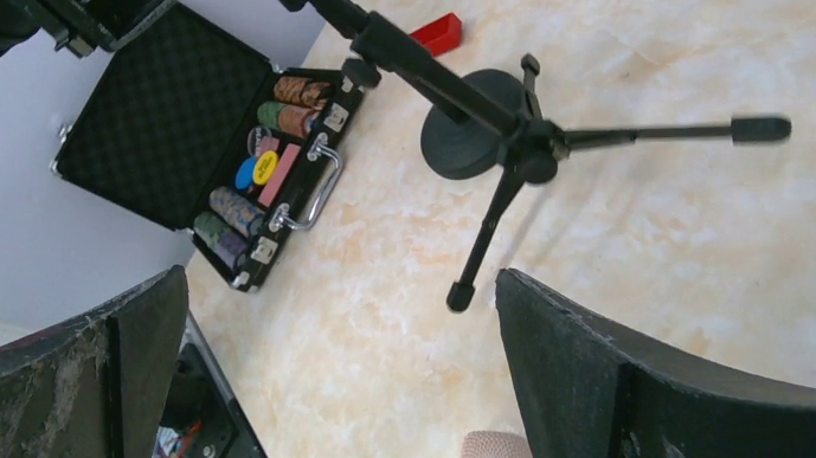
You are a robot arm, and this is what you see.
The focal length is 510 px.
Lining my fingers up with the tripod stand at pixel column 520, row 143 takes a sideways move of 10 cm to the right.
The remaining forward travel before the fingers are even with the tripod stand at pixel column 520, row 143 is 14 cm.
